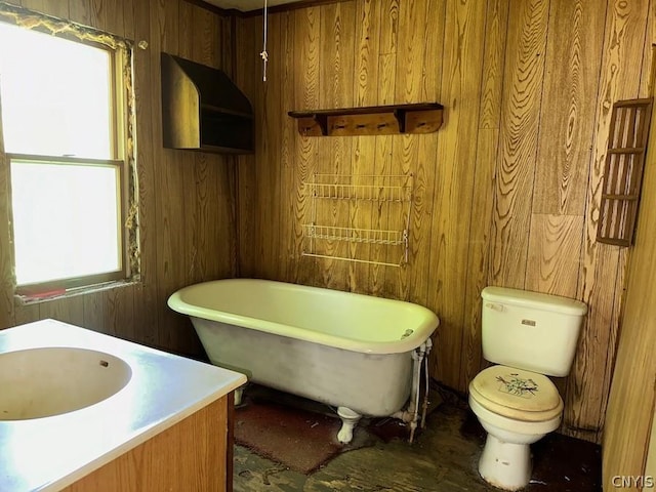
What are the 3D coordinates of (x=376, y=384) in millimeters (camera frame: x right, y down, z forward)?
(234, 667, 2248)

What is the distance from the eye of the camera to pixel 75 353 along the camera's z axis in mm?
1441

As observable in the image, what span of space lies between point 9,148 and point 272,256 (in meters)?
1.69

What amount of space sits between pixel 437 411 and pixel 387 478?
2.30ft

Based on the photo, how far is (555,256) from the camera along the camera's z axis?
2.46 metres

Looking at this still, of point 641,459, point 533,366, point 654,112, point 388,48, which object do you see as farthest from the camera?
point 388,48

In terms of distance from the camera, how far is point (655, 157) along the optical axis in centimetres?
179

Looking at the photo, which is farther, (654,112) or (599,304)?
(599,304)

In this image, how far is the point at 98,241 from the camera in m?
2.67

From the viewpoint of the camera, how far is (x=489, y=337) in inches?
96.4

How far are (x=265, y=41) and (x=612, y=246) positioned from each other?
2465 mm

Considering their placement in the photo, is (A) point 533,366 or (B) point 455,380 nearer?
(A) point 533,366

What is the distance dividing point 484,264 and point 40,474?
90.7 inches

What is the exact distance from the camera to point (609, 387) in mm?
2365

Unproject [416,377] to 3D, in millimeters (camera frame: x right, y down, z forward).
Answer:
(451, 671, 2385)

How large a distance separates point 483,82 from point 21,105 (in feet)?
7.69

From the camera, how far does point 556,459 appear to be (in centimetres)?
229

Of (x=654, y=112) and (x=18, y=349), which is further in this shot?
(x=654, y=112)

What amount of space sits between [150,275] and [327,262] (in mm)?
1125

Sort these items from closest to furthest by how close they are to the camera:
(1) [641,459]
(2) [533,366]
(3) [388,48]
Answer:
(1) [641,459]
(2) [533,366]
(3) [388,48]

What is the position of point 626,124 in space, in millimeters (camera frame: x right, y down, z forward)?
(1405, -571, 2203)

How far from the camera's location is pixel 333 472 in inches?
84.2

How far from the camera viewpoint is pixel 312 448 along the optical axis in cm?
231
